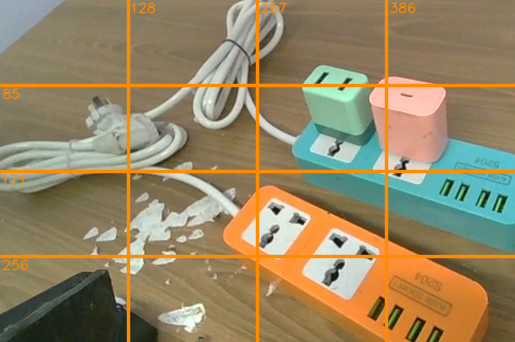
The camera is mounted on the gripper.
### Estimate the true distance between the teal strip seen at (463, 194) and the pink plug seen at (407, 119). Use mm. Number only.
56

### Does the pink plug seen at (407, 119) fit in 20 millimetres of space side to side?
No

